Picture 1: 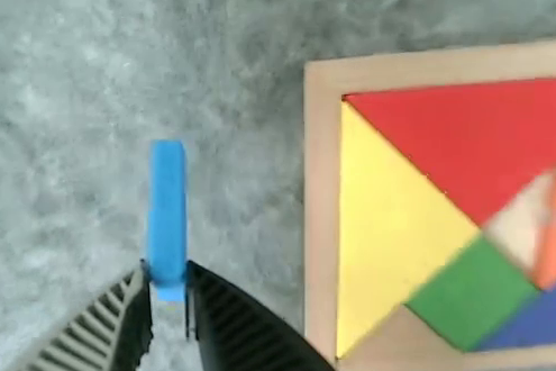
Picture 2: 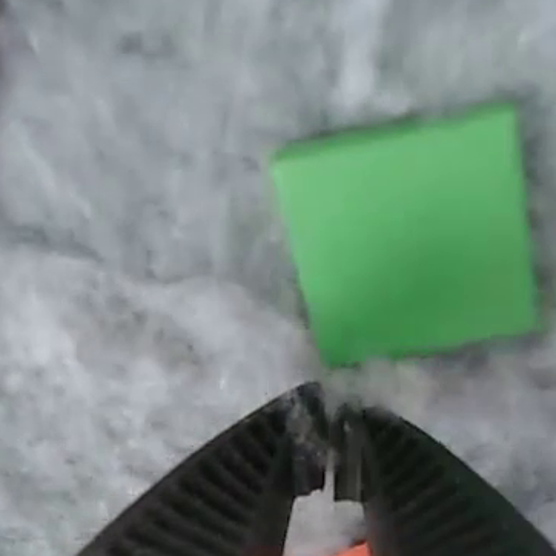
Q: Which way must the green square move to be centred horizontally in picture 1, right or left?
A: left
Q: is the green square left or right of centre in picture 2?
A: right
